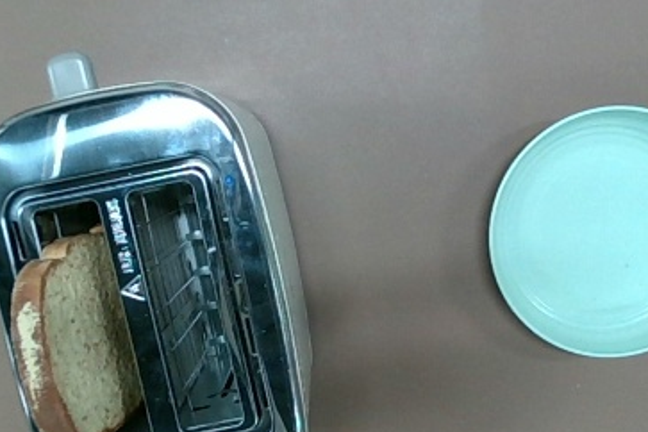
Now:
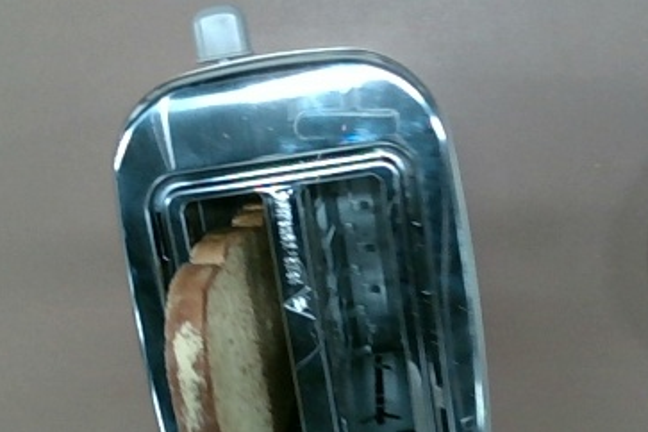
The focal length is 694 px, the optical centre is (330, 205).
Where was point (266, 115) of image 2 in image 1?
[96, 137]
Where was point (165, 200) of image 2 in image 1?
[18, 210]
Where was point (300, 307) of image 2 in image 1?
[134, 292]
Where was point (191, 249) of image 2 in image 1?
[42, 249]
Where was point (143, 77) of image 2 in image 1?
hidden
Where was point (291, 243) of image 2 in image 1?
[123, 239]
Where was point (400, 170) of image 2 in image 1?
[207, 176]
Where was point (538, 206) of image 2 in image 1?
[378, 213]
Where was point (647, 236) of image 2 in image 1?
[473, 234]
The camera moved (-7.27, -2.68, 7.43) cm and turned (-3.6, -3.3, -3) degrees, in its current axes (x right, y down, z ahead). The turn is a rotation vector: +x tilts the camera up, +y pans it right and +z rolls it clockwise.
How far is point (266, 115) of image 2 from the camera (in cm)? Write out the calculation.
In image 1: (96, 137)
Lens distortion: small
Without the rotation = (96, 137) rotated by (3.6, 3.3, 3) degrees = (143, 83)
Shift in x = 143 - 266 = -123 px
Pixels from centre = 143 - 330 = -187 px
Depth = (focal length · move right - pixels from centre · move ahead) / shift = (694 · (-7.27) - (-187) · 7.43) / (-123) = (-5045.38 - (-1389.41)) / (-123) = -3655.97 / (-123) = 29.7 cm
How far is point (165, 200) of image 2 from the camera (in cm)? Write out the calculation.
In image 1: (18, 210)
Lens distortion: small
Without the rotation = (18, 210) rotated by (3.6, 3.3, 3) degrees = (66, 152)
Shift in x = 66 - 165 = -99 px
Pixels from centre = 66 - 330 = -264 px
Depth = (focal length · move right - pixels from centre · move ahead) / shift = (694 · (-7.27) - (-264) · 7.43) / (-99) = (-5045.38 - (-1961.52)) / (-99) = -3083.86 / (-99) = 31.2 cm
